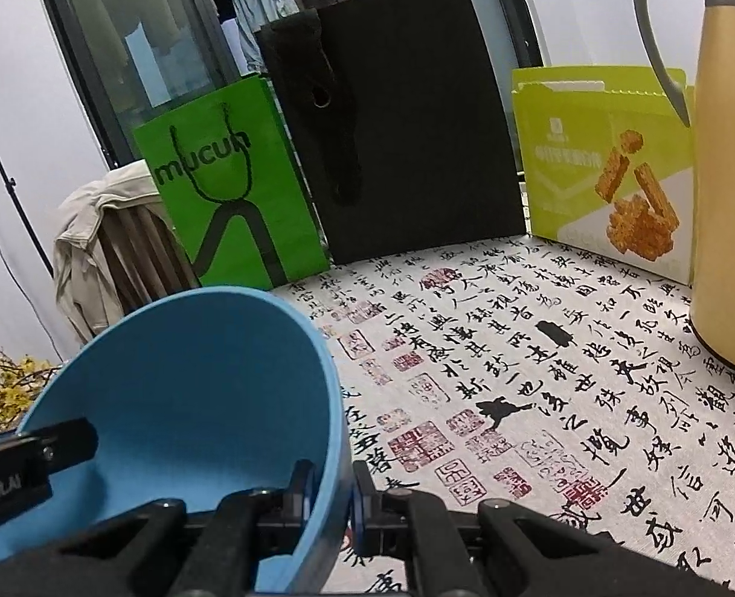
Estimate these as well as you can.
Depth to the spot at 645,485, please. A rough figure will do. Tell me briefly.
21 centimetres or so.
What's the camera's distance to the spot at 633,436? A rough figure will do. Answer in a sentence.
It's 24 centimetres away.
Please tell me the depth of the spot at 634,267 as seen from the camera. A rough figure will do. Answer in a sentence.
That's 42 centimetres.
